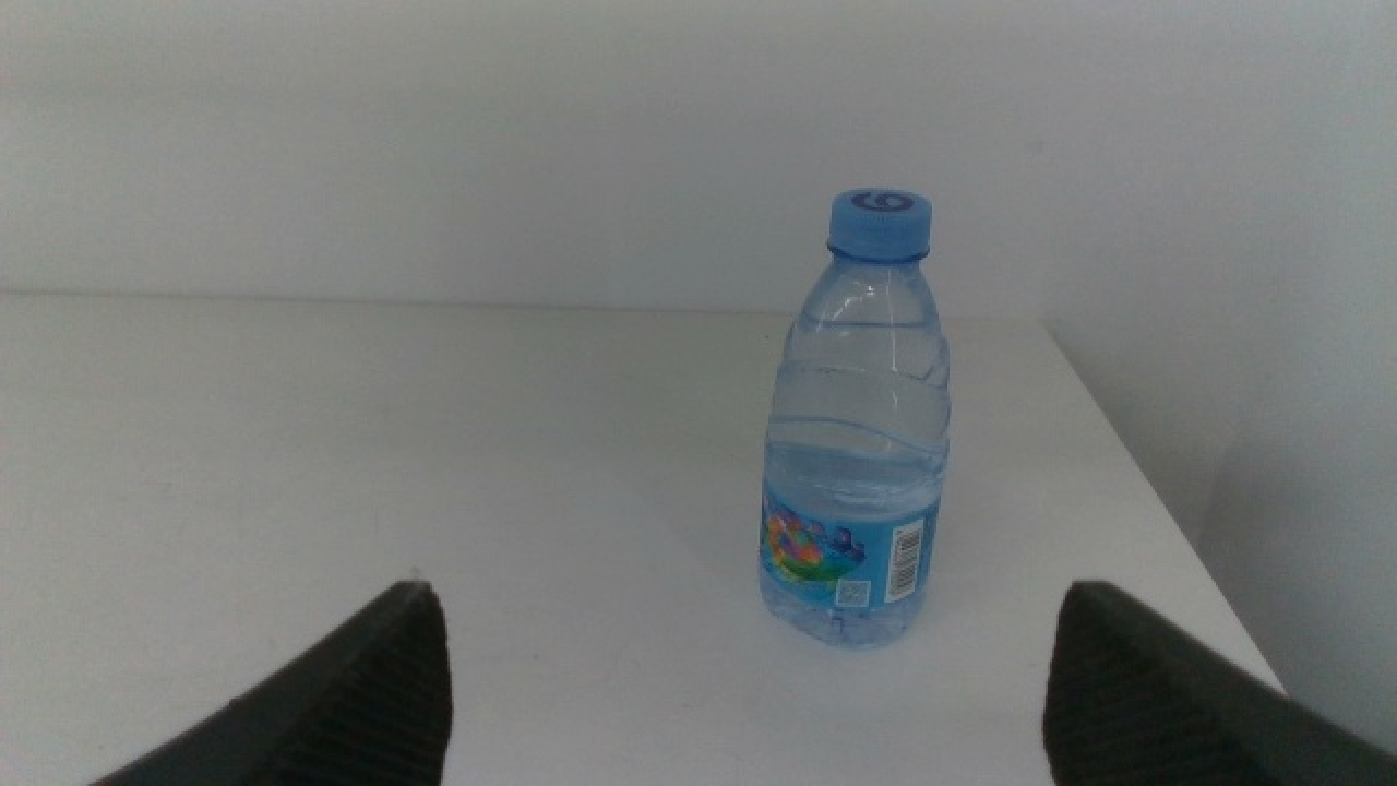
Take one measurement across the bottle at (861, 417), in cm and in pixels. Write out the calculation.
Physical span ≈ 6.0 cm
Edges: (772, 406), (945, 428)
Span in the image = sqrt((945 - 772)^2 + (428 - 406)^2) = 174 px
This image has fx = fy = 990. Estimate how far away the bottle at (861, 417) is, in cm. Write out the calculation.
Depth = focal length * physical span / span in the image = 990 * 6.0 / 174 = 34.1 cm
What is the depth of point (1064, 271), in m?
0.634
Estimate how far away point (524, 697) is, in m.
0.353
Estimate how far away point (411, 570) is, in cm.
41.2
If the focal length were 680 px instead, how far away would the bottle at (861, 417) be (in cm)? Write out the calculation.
Depth = focal length * physical span / span in the image = 680 * 6.0 / 174 = 23.4 cm
